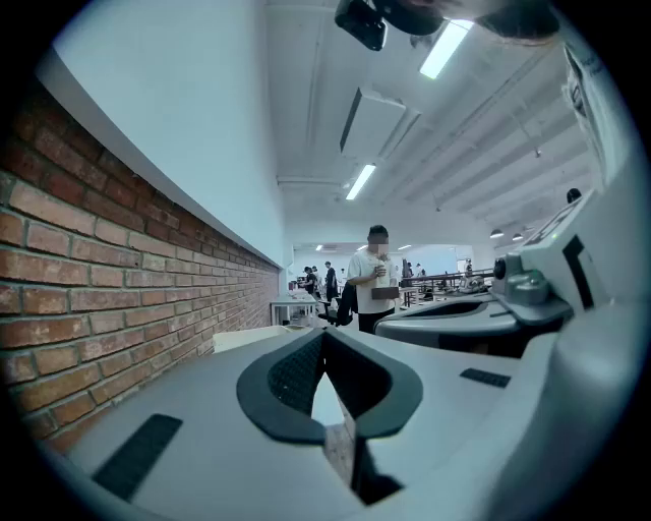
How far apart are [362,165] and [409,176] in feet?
5.640

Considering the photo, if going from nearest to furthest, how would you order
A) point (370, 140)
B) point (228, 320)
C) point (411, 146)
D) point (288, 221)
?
point (228, 320)
point (370, 140)
point (411, 146)
point (288, 221)

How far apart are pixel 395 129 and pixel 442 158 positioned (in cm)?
183.4

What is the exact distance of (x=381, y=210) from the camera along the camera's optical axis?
4.088m

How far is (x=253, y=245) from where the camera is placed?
1.202m

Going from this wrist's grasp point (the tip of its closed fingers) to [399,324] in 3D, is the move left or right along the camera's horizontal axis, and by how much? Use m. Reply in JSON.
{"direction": "right", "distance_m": 0.046}

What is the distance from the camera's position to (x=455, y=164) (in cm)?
239.7

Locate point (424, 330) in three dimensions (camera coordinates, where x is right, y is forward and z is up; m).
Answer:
(0.063, 0.081, -0.046)

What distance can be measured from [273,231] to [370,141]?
1805mm

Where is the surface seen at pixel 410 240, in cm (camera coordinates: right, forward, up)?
(251.6, 408.1, 47.6)

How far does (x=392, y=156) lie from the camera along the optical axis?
8.132ft

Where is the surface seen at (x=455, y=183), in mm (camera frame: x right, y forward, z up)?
(3384, 2993, 1893)

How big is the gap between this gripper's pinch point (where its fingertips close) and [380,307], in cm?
133.6

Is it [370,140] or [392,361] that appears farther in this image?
[370,140]

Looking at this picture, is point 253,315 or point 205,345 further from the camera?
point 253,315

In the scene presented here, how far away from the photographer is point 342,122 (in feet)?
5.506

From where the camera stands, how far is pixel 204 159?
0.443 metres

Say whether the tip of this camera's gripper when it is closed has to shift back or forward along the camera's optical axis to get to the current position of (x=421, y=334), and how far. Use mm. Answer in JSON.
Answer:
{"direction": "back", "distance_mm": 29}

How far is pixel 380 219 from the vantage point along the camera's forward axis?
4.075 m

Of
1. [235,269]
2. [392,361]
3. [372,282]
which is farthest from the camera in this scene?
[372,282]

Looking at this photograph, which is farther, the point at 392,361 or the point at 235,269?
the point at 235,269

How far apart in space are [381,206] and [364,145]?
2.639 m

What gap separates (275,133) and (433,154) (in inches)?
113.24

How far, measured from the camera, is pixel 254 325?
4.918 ft

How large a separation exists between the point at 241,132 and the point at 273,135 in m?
1.311

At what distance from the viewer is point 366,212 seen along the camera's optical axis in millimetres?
4039

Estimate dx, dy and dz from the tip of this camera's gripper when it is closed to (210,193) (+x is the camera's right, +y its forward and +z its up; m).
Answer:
(-0.479, 0.412, 0.316)
